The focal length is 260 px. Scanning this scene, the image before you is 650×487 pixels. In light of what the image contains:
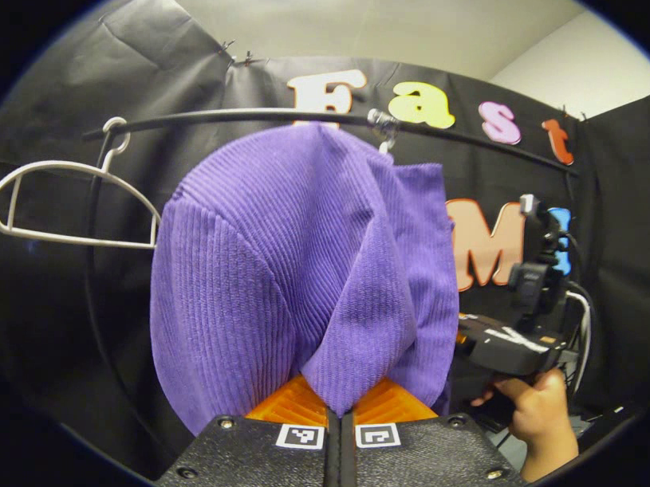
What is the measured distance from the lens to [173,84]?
18.47 inches

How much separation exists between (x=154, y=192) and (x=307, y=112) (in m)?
0.441

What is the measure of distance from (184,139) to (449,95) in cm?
86.9

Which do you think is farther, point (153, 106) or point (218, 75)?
point (218, 75)

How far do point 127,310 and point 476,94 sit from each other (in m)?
1.300

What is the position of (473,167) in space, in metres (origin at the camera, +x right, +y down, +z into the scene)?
(0.433, -0.254, 0.628)

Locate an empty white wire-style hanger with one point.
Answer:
(67, 202)

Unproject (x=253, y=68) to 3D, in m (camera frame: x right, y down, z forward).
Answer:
(-0.293, -0.765, 0.741)

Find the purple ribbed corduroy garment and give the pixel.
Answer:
(301, 267)

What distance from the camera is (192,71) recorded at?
0.531 metres

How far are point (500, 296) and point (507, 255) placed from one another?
140 millimetres

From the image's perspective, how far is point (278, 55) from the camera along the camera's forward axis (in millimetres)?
819

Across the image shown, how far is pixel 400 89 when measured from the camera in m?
0.678

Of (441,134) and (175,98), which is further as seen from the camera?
(175,98)

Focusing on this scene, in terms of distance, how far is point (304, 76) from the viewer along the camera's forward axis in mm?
713

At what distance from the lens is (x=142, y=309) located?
18.28 inches

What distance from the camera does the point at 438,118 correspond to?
0.659m

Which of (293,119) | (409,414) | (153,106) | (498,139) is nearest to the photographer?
(409,414)

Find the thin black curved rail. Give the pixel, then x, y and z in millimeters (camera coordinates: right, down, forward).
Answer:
(246, 115), at (-92, -163, 246)

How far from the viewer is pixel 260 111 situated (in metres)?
0.246
